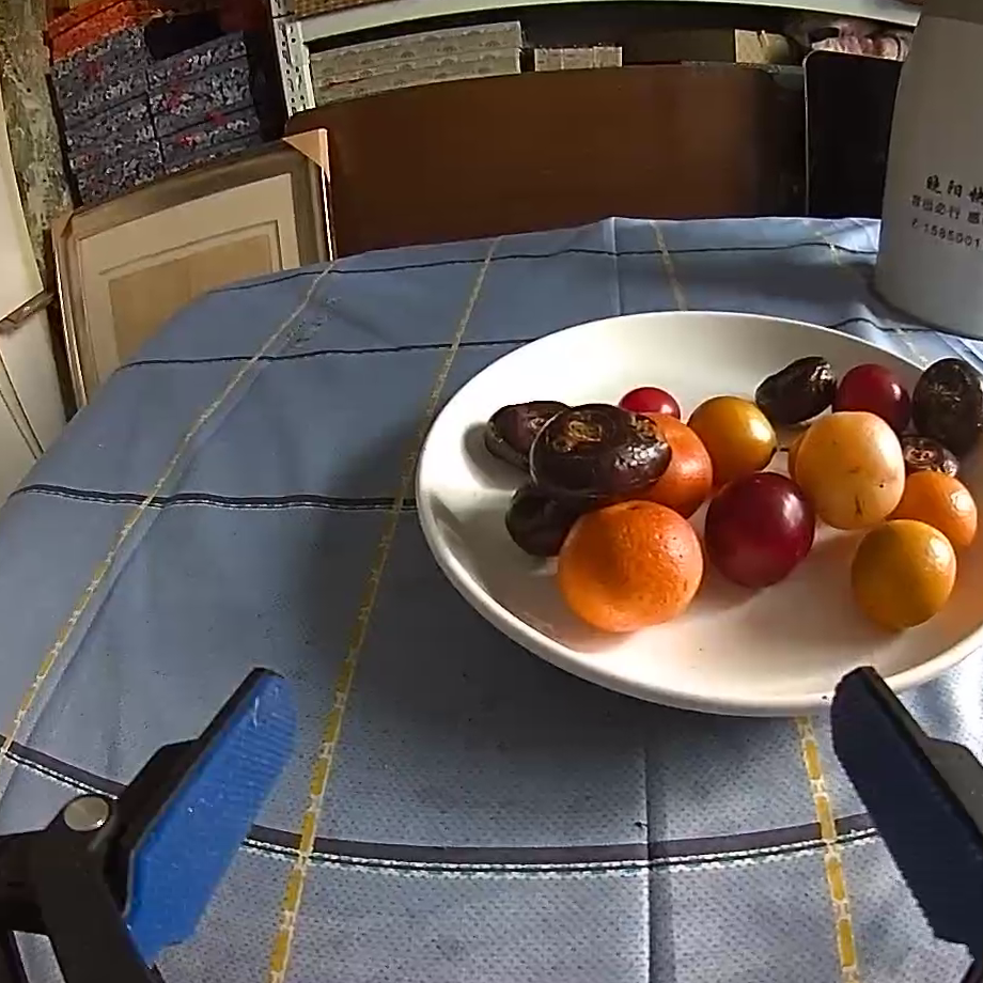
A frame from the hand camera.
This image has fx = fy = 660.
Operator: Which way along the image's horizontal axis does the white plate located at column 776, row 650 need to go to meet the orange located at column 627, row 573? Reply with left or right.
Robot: left
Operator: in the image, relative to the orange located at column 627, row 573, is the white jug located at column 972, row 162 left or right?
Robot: right
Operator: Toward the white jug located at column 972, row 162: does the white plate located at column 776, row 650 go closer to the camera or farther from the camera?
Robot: farther
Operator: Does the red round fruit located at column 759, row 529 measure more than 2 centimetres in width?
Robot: yep
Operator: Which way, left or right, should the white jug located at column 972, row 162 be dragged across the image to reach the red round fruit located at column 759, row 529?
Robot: left
